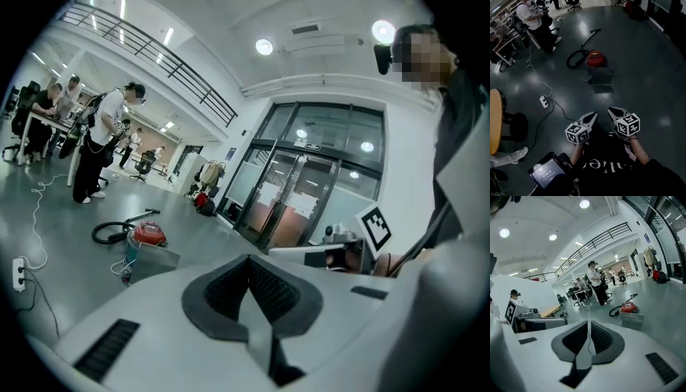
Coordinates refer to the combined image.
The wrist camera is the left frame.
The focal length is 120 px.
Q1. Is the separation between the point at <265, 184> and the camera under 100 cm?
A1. No.

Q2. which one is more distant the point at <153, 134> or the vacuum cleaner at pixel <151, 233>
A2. The point at <153, 134>.

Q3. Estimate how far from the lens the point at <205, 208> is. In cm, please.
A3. Roughly 300.4 cm.

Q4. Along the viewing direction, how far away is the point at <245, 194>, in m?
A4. Roughly 3.278 m.

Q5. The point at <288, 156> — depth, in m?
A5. Roughly 2.786 m.

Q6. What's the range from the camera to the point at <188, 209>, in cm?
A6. Roughly 284.6 cm.

